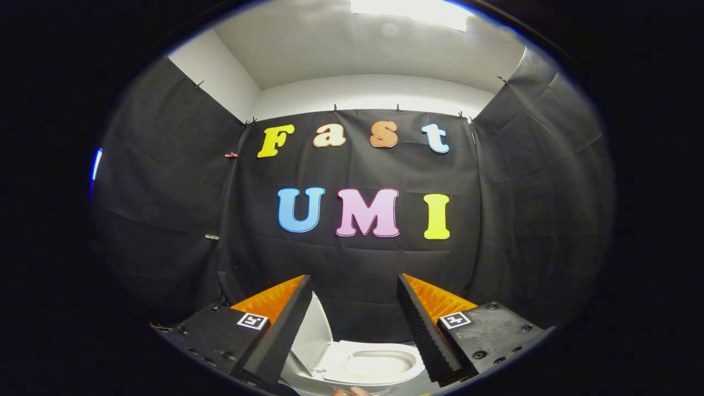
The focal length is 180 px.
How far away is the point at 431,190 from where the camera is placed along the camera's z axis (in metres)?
1.03

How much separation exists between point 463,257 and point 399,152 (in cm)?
87.5

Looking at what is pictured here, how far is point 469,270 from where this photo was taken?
0.90 meters

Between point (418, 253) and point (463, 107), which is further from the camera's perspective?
point (463, 107)

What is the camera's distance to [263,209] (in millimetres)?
1013

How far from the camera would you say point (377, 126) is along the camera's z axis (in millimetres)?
1198

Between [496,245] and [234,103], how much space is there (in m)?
2.76

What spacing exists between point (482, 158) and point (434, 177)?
493mm

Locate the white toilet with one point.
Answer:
[379,365]

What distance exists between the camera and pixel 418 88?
1807 millimetres

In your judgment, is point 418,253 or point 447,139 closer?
point 418,253

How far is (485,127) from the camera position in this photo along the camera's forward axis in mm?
1029

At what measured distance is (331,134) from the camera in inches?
45.95

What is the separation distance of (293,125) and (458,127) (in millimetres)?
1344

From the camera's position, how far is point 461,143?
116.2cm

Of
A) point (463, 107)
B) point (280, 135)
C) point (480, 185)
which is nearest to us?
point (480, 185)

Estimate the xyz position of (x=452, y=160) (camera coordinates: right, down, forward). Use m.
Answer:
(0.670, -0.357, 1.106)

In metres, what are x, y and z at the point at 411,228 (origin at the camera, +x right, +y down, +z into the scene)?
(0.300, 0.148, 0.958)
